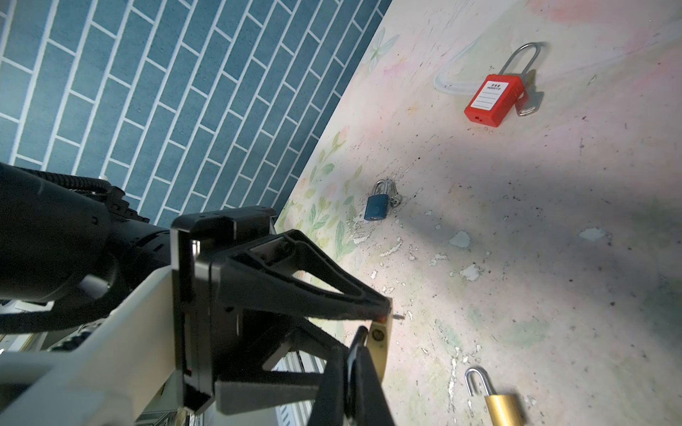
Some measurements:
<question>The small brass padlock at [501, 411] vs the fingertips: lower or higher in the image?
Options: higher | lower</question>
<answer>lower</answer>
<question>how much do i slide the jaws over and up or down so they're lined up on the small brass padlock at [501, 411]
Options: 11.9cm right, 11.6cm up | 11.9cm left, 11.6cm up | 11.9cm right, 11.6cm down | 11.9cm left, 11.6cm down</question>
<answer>11.9cm right, 11.6cm down</answer>
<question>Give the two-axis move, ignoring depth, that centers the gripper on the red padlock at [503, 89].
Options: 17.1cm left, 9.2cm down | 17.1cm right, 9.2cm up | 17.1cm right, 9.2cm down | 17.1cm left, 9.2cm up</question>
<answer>17.1cm right, 9.2cm up</answer>
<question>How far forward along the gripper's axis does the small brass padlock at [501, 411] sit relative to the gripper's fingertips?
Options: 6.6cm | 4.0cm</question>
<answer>4.0cm</answer>
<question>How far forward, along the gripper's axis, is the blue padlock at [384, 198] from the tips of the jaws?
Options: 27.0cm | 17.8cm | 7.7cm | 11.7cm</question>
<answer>27.0cm</answer>
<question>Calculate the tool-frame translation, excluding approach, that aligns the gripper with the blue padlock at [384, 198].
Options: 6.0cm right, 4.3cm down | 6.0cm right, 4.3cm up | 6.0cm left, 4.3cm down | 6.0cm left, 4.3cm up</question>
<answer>6.0cm right, 4.3cm down</answer>
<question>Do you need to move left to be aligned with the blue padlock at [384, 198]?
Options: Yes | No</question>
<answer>No</answer>
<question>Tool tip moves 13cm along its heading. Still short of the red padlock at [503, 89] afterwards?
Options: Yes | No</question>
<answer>Yes</answer>
